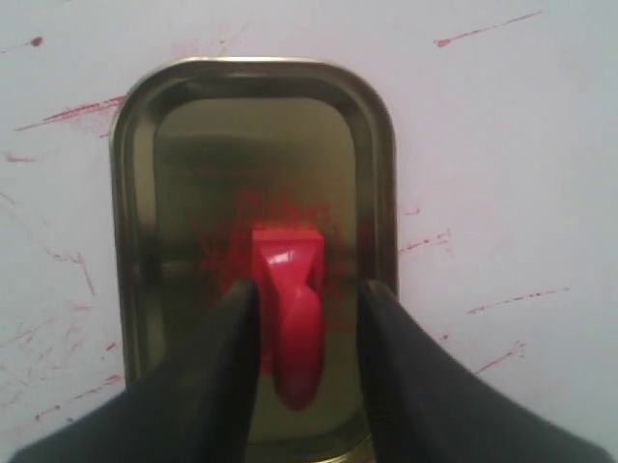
The shallow gold tin lid @ (373,144) lies at roughly 16.0 cm from the camera.
The 3D distance between the shallow gold tin lid @ (373,144) and the surface at (472,25) comes to 5.5 cm.
The camera sees the surface at (202,220) at a depth of 15.3 cm.
A straight line from the surface at (405,92) to the surface at (236,301) would be 9.5 cm long.
The surface at (612,243) and the surface at (202,220) are 14.5 cm apart.
The surface at (256,129) lies at roughly 15.5 cm from the camera.
The actual distance between the surface at (177,248) and the surface at (256,129) is close to 4.6 cm.
As far as I can tell, the surface at (472,25) is 16.6 cm from the camera.
